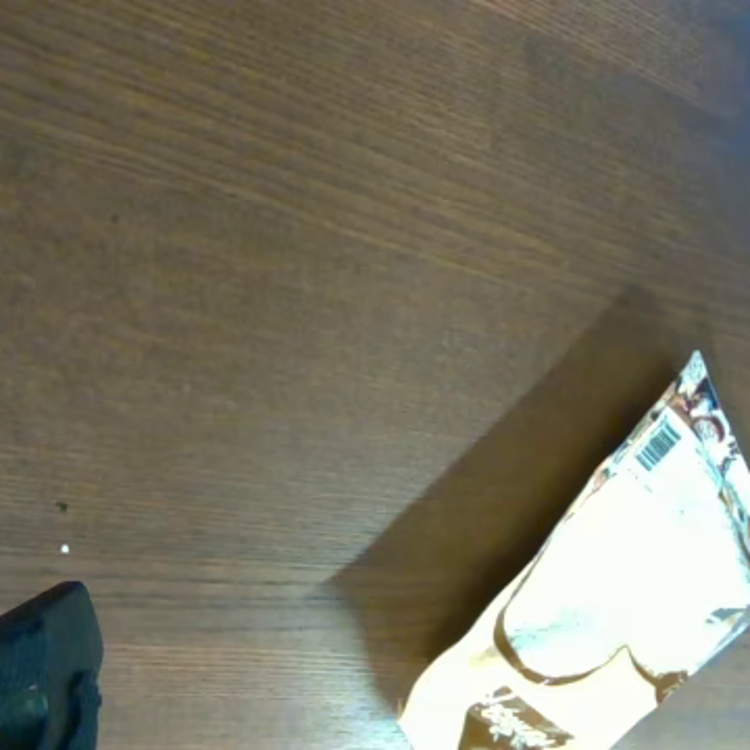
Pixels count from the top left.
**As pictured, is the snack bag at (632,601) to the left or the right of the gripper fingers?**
Right.

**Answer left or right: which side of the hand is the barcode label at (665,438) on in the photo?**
Right.

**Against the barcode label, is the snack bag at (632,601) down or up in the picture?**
Down.

